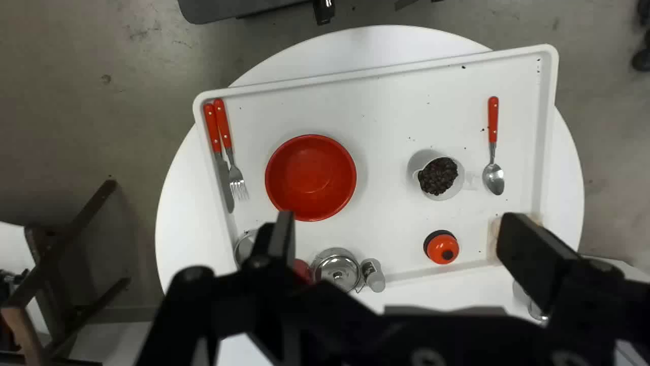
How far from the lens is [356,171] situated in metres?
0.724

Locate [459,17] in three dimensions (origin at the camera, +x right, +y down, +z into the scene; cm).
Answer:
(48.9, -61.8, 137.6)

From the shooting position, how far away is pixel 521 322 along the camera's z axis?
9.4cm

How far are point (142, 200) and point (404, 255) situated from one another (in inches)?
47.89

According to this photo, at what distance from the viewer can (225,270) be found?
79.1cm

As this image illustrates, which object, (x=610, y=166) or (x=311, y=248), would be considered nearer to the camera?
(x=311, y=248)

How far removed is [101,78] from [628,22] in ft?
6.601

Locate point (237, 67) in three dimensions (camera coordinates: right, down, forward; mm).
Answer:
(-341, -447, 1424)

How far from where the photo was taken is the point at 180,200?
2.411ft

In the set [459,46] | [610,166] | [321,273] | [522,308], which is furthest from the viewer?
[610,166]

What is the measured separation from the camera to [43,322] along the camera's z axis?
117.8 cm

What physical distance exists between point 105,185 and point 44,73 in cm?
45.9

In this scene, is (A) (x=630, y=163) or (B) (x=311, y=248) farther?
(A) (x=630, y=163)

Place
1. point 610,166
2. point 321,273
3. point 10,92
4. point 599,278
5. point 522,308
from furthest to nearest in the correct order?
point 610,166 > point 10,92 > point 522,308 > point 321,273 > point 599,278

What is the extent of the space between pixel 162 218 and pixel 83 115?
98.7 cm

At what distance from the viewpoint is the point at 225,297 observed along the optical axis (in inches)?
4.31

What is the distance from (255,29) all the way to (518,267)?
1428 mm

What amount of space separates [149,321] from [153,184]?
657 millimetres

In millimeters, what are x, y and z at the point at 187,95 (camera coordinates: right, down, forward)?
(-540, -345, 1444)

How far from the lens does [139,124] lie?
4.808 feet

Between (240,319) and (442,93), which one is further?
(442,93)

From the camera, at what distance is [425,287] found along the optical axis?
2.698ft

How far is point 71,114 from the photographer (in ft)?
4.715
